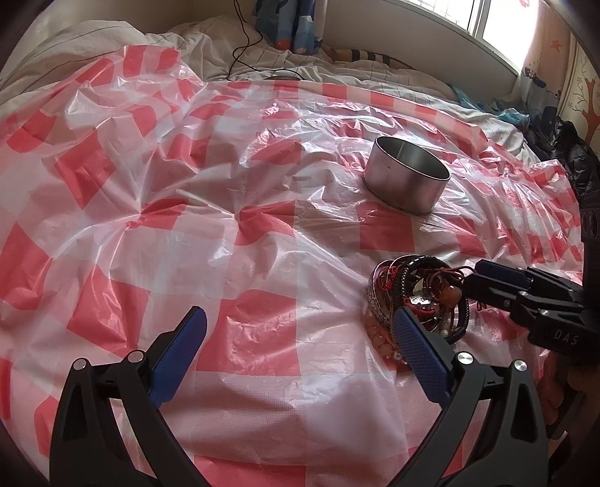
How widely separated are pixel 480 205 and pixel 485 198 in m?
0.020

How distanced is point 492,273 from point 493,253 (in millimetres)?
97

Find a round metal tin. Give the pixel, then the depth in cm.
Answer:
[407,176], 20.6 cm

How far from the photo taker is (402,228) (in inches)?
8.12

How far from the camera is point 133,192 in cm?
19.5

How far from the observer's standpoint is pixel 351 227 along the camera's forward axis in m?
0.200

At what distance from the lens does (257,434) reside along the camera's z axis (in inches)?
3.21

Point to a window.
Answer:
(499, 22)

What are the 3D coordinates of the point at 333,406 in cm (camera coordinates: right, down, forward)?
(1.8, 8.3, 9.6)

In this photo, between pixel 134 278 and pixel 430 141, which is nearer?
pixel 134 278

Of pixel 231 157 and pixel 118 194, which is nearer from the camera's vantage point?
pixel 118 194

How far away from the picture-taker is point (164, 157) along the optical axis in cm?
22.3

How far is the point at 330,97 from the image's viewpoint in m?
0.452

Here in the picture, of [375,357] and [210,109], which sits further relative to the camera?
[210,109]

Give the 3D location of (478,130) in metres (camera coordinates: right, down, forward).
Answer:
(0.497, -0.313, 0.433)

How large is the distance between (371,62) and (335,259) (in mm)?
930

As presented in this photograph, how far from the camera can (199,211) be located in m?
0.204

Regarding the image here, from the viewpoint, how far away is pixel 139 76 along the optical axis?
0.224 m

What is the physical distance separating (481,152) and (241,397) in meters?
0.728
